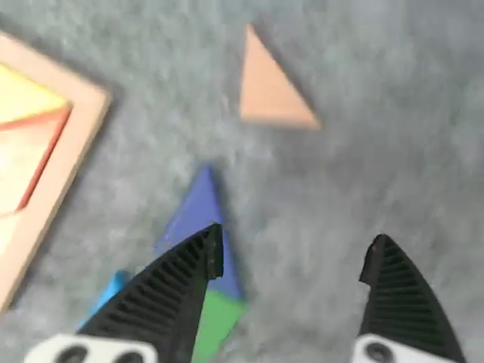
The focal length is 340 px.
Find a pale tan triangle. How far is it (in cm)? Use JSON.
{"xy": [269, 87], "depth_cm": 14.6}
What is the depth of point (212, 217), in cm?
15.4
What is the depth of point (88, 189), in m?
0.16
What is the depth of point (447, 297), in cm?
18.4
